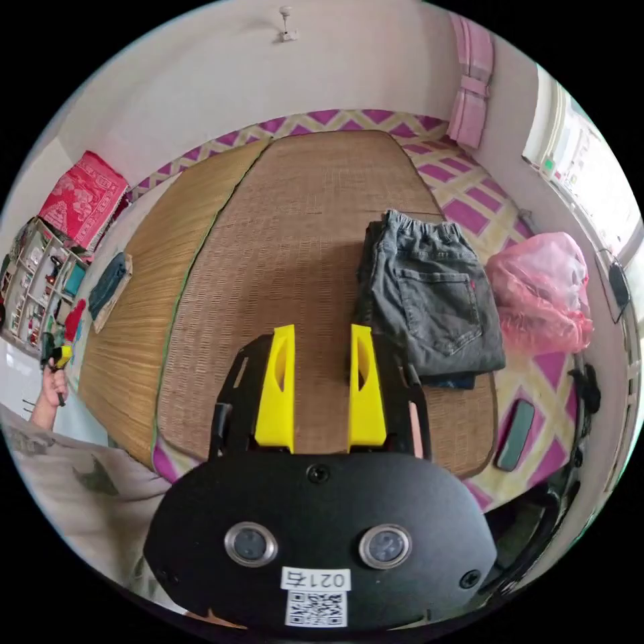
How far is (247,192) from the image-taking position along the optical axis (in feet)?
2.47

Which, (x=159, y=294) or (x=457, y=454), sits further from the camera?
(x=159, y=294)

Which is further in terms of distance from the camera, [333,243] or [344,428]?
[333,243]

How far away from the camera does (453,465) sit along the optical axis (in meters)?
0.33

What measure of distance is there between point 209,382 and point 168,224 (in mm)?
1030

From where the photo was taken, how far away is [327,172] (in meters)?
0.73

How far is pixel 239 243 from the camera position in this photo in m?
0.62

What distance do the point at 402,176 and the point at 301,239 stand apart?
61.3cm

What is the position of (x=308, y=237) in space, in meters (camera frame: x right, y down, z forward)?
(-0.056, -0.304, 0.583)

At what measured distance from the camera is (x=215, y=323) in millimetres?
510

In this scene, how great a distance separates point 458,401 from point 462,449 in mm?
127

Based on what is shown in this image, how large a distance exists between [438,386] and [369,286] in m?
0.28

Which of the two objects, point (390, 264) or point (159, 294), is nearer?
point (390, 264)

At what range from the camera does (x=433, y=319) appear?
0.35 meters

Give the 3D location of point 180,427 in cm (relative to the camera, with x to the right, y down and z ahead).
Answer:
(-42.2, 28.4, 42.0)

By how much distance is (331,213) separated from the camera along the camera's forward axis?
2.008ft

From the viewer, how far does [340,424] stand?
1.304 ft

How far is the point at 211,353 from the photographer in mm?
480

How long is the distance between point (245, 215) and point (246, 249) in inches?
8.79

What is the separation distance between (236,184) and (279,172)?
25.3cm

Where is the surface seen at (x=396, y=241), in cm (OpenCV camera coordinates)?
(17.0, -21.1, 41.1)
